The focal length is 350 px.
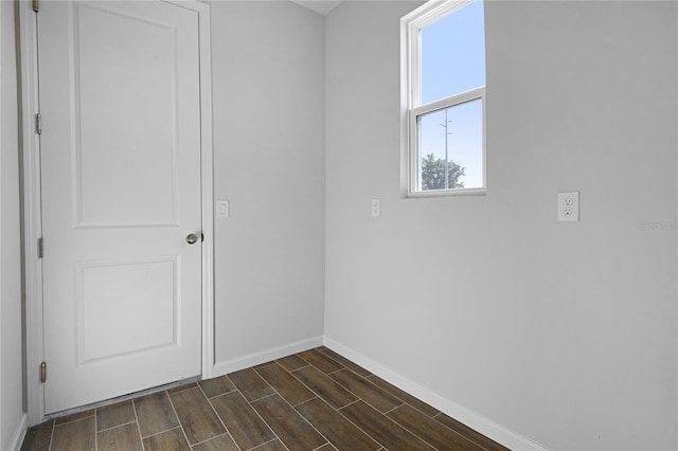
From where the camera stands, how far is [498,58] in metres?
1.71

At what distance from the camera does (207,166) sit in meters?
2.33

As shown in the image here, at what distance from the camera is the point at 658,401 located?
1254 millimetres

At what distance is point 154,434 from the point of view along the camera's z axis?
1.77m

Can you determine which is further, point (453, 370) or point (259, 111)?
point (259, 111)

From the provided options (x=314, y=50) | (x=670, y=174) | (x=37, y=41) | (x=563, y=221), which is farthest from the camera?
(x=314, y=50)

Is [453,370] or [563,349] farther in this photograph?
[453,370]

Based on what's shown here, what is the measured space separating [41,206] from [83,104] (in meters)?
0.59

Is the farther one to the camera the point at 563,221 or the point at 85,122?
the point at 85,122

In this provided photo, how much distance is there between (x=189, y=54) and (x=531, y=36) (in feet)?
6.40

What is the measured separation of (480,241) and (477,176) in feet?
1.19

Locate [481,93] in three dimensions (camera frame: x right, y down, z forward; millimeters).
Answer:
(743, -688, 1845)

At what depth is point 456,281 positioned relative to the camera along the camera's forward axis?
192 centimetres

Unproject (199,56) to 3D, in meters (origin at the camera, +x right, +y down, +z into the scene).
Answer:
(-0.90, -1.10, 2.29)

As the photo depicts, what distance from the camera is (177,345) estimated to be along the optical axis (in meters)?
2.27

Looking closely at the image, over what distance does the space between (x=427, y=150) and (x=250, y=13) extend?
1.60 m

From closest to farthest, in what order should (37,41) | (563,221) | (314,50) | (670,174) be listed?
(670,174) → (563,221) → (37,41) → (314,50)

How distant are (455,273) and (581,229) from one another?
0.65 meters

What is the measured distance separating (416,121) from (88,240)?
2.05 metres

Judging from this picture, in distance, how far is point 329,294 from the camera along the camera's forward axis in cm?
291

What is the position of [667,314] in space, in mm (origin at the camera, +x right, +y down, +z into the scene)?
(1142, 311, 1229)

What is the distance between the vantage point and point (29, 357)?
1812 mm

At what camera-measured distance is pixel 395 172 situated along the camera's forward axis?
2289mm
